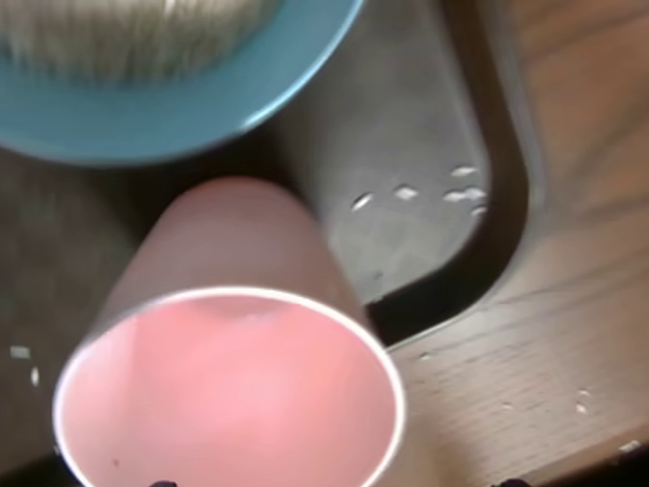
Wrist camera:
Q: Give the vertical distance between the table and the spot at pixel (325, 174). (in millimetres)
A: Roughly 0 millimeters.
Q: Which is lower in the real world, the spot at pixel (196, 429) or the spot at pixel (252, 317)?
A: The spot at pixel (252, 317).
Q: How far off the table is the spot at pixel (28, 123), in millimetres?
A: Roughly 42 millimeters.
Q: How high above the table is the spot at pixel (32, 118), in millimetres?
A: Roughly 40 millimeters.
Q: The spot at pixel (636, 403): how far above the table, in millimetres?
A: Roughly 0 millimeters.
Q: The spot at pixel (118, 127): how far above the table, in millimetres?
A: Roughly 39 millimeters.
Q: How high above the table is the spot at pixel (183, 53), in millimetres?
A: Roughly 16 millimeters.
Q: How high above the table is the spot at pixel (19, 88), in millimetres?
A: Roughly 30 millimeters.
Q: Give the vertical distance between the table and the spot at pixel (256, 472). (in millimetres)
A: Roughly 70 millimeters.
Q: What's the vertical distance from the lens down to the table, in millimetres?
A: Roughly 172 millimeters.
